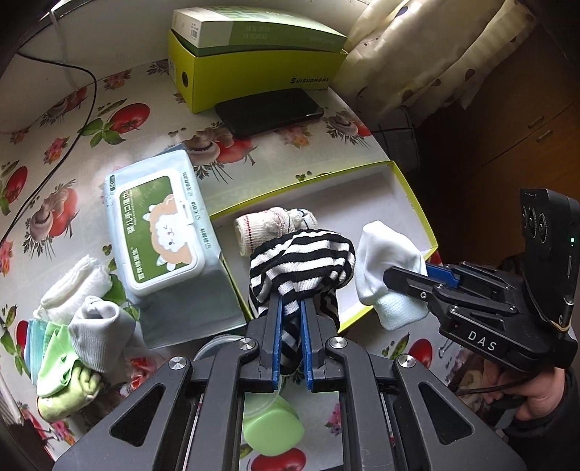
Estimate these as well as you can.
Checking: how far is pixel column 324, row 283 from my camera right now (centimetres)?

12.0cm

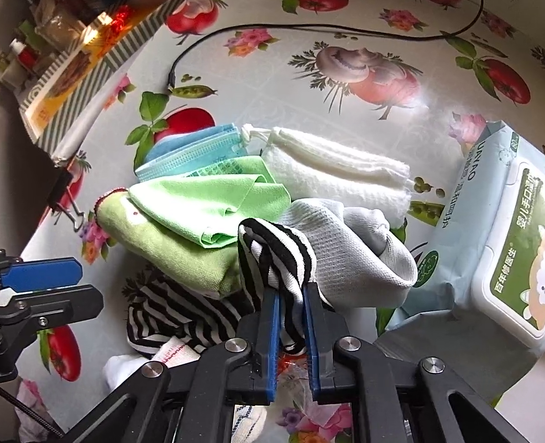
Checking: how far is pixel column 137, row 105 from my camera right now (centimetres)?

25.6cm

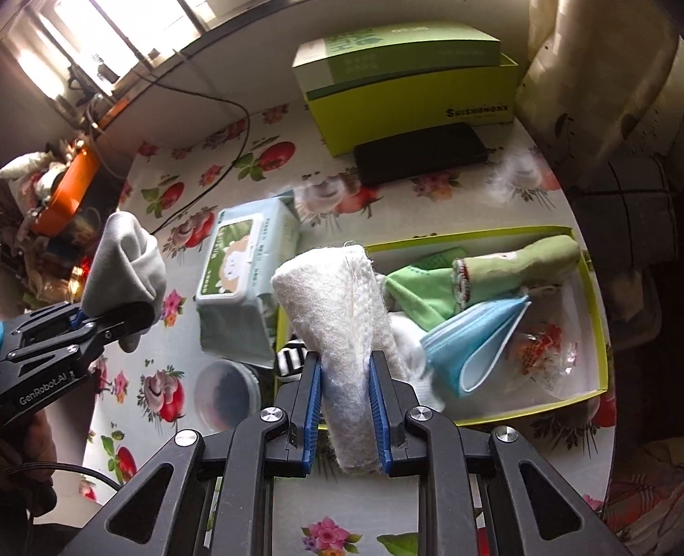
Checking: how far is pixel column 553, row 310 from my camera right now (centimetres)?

20.1cm

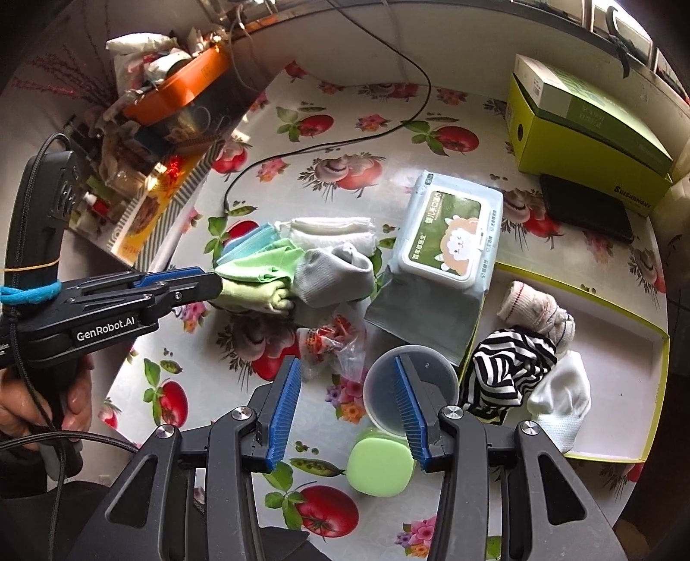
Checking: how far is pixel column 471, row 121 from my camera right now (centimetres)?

33.5cm

